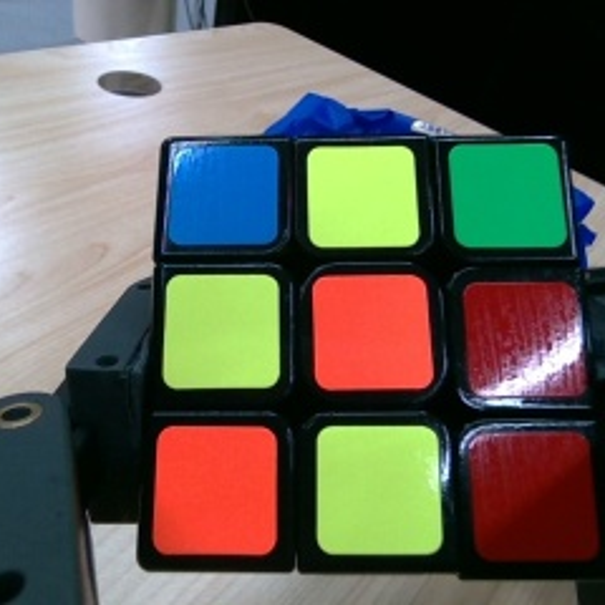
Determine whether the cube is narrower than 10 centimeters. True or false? True.
